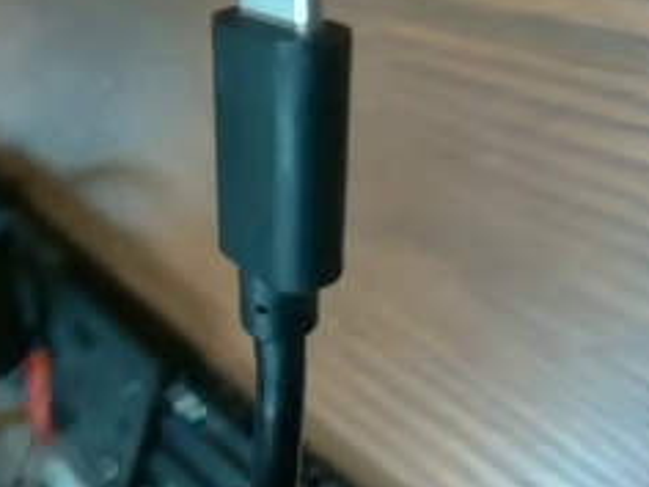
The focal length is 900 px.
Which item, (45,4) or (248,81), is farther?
(45,4)

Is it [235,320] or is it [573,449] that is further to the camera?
[235,320]

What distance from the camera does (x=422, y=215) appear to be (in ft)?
0.901

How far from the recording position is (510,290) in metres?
0.258

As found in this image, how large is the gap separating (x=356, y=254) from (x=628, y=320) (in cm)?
9.1

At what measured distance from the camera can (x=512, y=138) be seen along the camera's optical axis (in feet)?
0.828

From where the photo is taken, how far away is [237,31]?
8.0 cm

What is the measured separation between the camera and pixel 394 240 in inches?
11.13

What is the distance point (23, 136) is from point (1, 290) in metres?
0.094

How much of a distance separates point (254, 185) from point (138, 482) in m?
0.295

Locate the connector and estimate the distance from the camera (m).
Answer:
[281,100], 0.078 m

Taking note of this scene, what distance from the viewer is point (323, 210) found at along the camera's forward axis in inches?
3.24

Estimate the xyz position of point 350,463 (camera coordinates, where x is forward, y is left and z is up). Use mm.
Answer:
(305, -8, -75)

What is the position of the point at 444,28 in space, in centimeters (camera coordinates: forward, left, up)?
(26.3, -3.5, 6.3)

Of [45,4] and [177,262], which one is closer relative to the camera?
[177,262]

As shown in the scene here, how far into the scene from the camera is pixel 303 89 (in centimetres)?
7.7

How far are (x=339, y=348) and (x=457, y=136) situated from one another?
84 mm

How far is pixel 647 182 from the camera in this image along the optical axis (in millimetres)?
229
